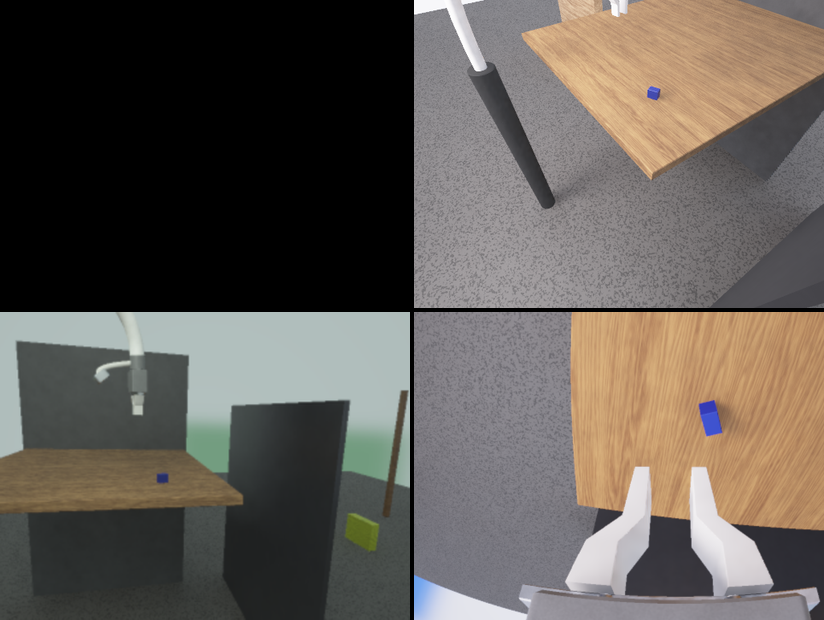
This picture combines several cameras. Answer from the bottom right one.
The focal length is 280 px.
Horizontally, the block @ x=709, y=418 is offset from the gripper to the right.
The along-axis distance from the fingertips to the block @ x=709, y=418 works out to 0.190m.
